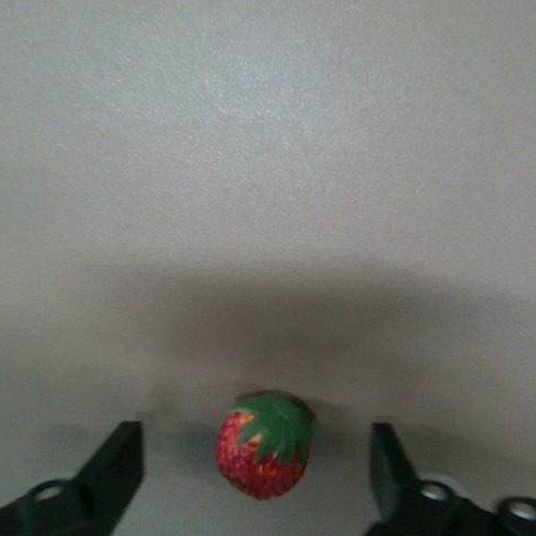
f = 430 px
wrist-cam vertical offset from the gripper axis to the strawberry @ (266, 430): Up 1.5 cm.
